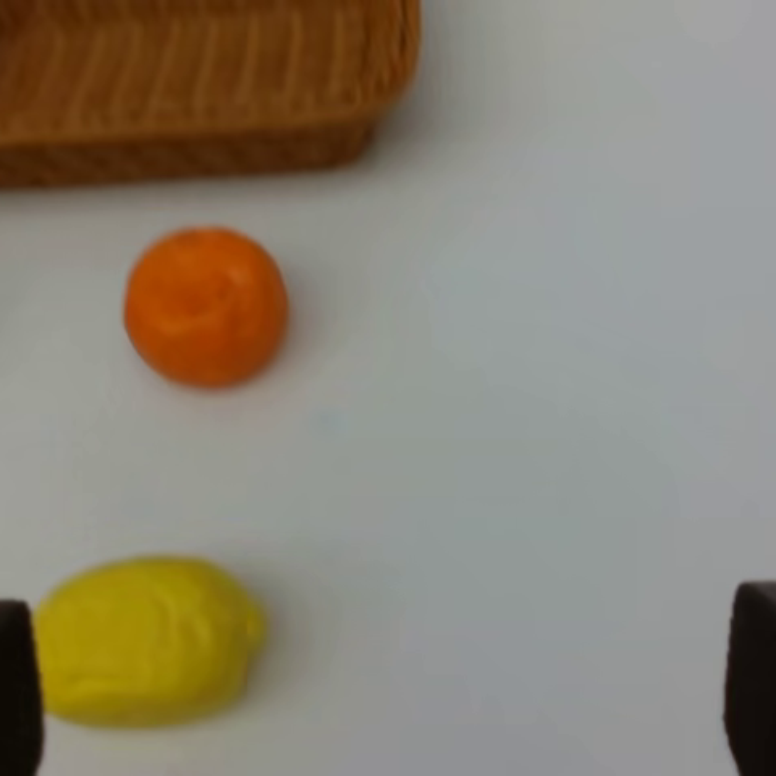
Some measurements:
Between the yellow lemon located at <147, 642> and the orange located at <206, 303>, the end-of-arm tool is nearest to the yellow lemon.
